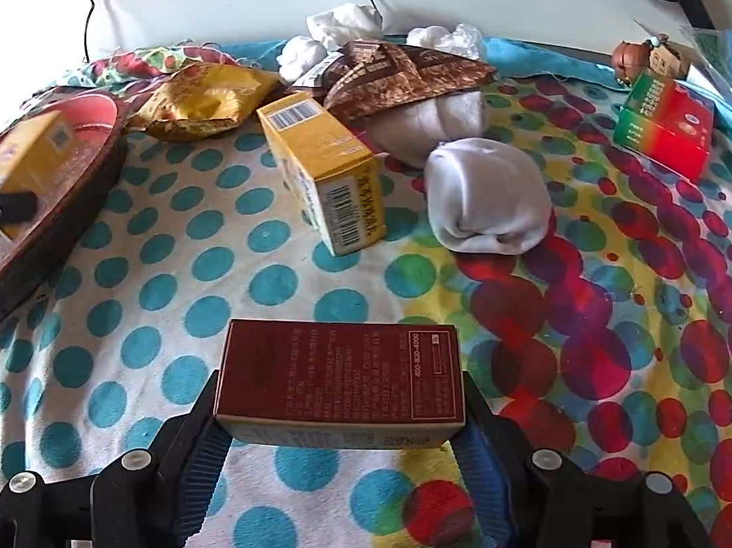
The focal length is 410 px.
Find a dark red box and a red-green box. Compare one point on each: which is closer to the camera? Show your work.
Dark red box: at (341, 377), depth ≈ 9.5 cm
Red-green box: at (666, 123), depth ≈ 20.1 cm
Depths: 9.5 < 20.1
Closer: dark red box
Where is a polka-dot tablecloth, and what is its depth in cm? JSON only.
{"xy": [642, 354], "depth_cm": 14.2}
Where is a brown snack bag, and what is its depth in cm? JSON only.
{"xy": [401, 77], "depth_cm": 22.9}
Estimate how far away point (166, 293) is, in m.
0.206
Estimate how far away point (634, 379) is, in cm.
13.7
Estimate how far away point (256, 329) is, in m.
0.103
